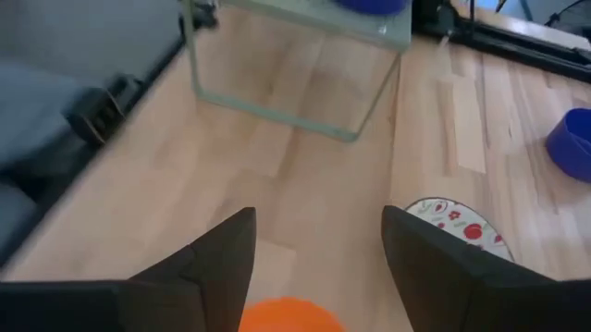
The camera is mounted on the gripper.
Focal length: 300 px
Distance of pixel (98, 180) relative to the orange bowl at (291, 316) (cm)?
~24.8cm.
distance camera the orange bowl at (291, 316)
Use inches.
~9.9in.
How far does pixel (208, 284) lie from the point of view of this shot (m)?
~0.059m.
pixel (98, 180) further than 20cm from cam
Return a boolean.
True
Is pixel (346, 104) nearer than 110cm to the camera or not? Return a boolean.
True
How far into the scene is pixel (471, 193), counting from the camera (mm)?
~393mm.
